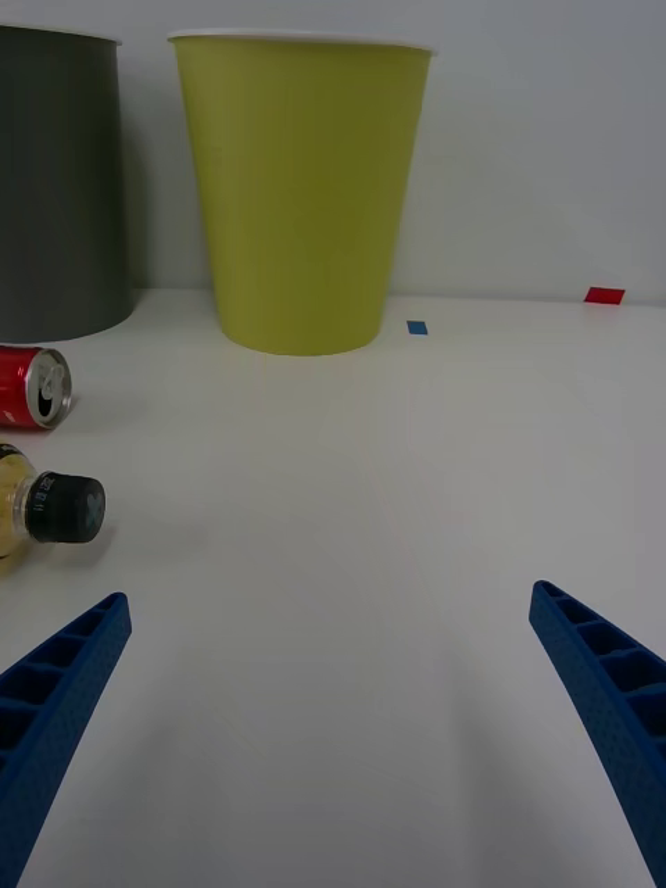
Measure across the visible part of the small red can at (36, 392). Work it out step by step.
Real span ~ 5.3 cm
Edges: (36, 348), (36, 430)
Apparent span = 430 - 348 = 82 px
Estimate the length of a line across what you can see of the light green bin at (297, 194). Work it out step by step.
Real span ~ 22.5 cm
Edges: (288, 354), (300, 36)
Apparent span = sqrt((300 - 288)**2 + (354 - 36)**2) = 318 px
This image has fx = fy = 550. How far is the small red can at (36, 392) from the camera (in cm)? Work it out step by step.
Depth = focal length * real span / apparent span = 550 * 5.3 / 82 = 35.5 cm
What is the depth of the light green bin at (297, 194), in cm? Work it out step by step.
Depth = focal length * real span / apparent span = 550 * 22.5 / 318 = 38.9 cm
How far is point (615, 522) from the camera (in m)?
0.306
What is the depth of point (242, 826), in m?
0.171
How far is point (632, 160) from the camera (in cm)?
57.7
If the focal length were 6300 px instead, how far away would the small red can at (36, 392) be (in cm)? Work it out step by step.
Depth = focal length * real span / apparent span = 6300 * 5.3 / 82 = 407.2 cm
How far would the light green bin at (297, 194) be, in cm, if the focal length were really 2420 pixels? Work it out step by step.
Depth = focal length * real span / apparent span = 2420 * 22.5 / 318 = 171.2 cm
